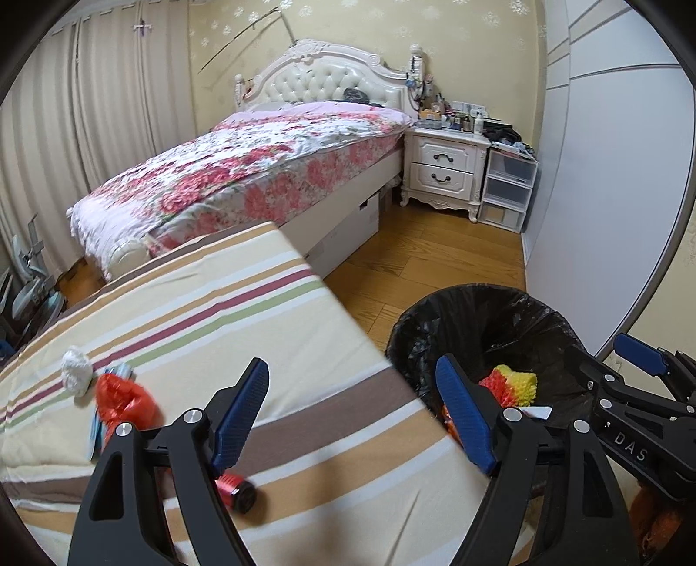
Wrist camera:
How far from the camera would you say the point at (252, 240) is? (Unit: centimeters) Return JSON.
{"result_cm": 29.9}
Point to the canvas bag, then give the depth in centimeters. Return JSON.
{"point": null, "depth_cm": null}
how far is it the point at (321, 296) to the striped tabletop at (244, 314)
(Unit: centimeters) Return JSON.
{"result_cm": 6.8}
